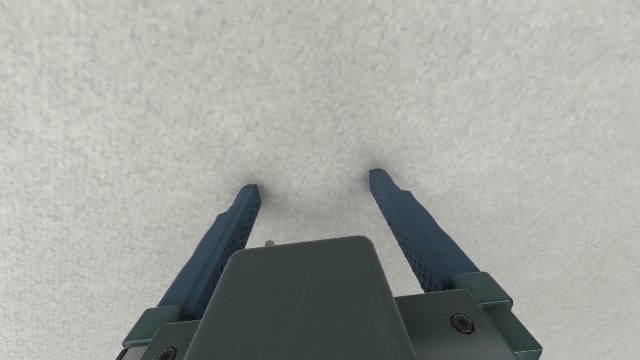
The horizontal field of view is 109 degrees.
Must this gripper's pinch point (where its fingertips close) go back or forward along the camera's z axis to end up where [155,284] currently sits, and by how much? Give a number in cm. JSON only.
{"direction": "forward", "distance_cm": 3.6}

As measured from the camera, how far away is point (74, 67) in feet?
0.436

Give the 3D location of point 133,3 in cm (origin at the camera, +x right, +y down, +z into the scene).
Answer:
(-9.9, -9.3, 12.2)

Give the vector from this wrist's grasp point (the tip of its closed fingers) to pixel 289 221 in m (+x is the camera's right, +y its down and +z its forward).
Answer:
(-0.020, 0.028, 0.014)

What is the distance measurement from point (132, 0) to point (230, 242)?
13.7cm

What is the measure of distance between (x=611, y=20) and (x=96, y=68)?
30.0 cm

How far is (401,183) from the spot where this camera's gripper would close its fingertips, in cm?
6.5

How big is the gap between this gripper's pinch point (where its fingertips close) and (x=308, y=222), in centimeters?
3.3

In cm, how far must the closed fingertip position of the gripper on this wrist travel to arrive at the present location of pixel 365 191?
3.9

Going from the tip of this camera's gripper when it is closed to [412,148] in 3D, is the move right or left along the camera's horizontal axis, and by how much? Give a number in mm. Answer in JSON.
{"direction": "right", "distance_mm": 69}

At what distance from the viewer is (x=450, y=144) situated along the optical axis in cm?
16.1

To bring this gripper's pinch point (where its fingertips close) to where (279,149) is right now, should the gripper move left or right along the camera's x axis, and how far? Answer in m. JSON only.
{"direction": "left", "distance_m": 0.024}

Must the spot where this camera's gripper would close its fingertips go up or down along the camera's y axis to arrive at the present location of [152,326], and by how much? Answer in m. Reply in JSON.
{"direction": "down", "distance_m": 0.038}

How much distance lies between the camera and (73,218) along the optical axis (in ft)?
0.570

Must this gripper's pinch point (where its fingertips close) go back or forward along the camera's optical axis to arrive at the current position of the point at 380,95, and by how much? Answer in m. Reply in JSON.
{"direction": "back", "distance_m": 0.023}

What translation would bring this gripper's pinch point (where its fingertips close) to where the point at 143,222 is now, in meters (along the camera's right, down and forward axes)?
(-0.132, 0.028, 0.009)

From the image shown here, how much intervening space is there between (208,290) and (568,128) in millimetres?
239

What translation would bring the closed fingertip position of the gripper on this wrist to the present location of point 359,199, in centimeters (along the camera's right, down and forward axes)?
(3.5, 1.0, 0.8)

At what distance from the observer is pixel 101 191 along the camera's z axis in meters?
0.166

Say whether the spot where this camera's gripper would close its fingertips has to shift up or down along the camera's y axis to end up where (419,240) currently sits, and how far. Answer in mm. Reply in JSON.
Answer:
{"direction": "down", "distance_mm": 19}
